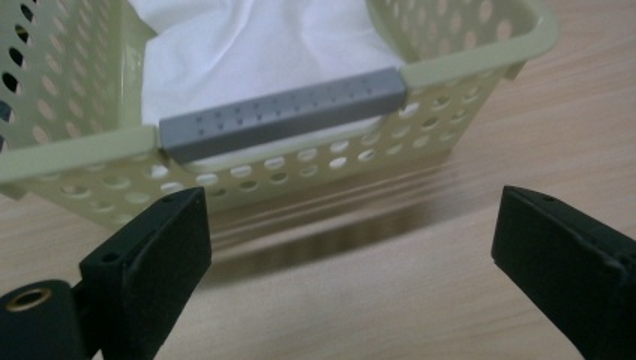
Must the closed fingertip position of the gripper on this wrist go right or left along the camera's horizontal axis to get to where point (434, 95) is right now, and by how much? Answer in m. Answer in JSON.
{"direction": "right", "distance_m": 0.038}

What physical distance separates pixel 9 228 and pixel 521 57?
0.829 ft

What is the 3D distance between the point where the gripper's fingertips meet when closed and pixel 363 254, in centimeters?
6.0

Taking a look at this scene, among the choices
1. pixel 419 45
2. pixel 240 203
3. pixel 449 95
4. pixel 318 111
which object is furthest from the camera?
pixel 419 45

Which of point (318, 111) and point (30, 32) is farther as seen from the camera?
point (30, 32)

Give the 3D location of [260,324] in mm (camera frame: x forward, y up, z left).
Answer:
(150, -67, 27)

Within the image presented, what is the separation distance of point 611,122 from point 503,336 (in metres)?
0.155

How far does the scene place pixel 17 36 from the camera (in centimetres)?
14.1

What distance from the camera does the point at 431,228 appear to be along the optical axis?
170 mm

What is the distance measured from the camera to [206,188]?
0.147 metres

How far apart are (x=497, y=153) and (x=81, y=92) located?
9.22 inches

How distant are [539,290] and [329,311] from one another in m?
0.095

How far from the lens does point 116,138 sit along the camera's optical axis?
3.83 inches

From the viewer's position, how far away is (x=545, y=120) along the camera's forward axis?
20.1 centimetres

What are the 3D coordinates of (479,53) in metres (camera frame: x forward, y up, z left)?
(0.111, 0.044, -0.055)

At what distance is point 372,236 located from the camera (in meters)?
0.169

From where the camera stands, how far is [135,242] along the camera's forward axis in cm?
6.5

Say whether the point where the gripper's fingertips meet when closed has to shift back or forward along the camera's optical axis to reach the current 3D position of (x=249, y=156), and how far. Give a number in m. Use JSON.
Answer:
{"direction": "forward", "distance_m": 0.024}

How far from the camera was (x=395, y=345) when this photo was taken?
0.476 feet

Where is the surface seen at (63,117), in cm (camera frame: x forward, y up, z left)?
(15.2, 3.0, 12.0)

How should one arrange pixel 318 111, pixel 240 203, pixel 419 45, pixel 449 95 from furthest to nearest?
pixel 419 45, pixel 240 203, pixel 449 95, pixel 318 111

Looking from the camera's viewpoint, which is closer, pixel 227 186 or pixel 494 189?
pixel 227 186

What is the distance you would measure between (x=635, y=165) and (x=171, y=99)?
10.65 inches

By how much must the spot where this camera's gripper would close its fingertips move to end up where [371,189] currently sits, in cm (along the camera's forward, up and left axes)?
(6.7, 0.2, -2.0)

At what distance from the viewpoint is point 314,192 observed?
0.181 metres

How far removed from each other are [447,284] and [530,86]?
5.77 inches
